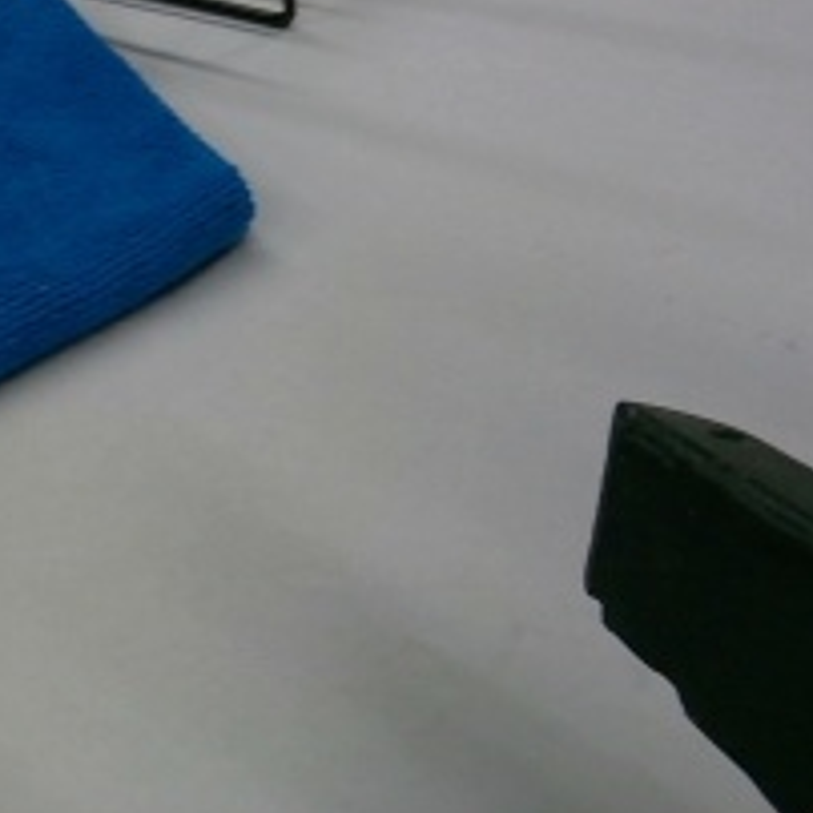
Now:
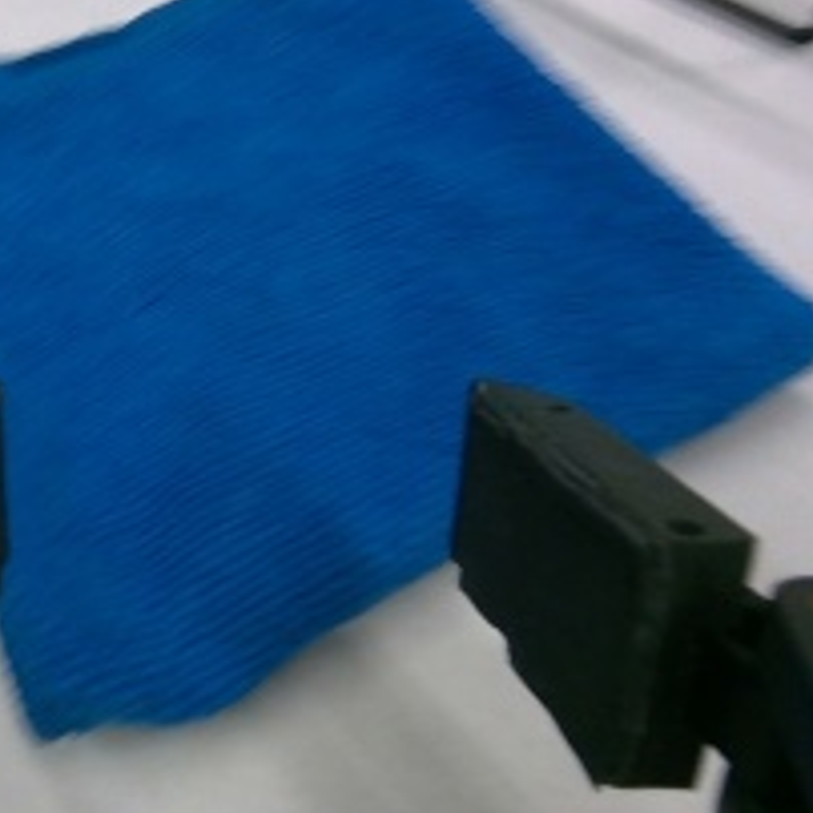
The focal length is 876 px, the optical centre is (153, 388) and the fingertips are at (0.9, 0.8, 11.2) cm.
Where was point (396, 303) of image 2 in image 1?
out of view
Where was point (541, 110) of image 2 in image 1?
[97, 76]
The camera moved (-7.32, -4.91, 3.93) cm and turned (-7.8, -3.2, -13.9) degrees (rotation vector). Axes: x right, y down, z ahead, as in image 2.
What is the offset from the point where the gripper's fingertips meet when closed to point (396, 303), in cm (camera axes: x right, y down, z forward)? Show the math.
Same point in image 1: out of view, so can't triangulate
Depth ≈ 16.9 cm
Right of the camera = (x - centre x) * depth / focal length = (396 - 153) * 16.9 / 876 = 4.7 cm
Down from the camera = (y - centre y) * depth / focal length = (303 - 388) * 16.9 / 876 = -1.6 cm
From the fingertips = (right, down, depth) - fingertips = (4.7, -1.6, 16.9) - (0.9, 0.8, 11.2) = (3.8, -2.4, 5.7) cm
Would the fingertips close on that exact spot? no
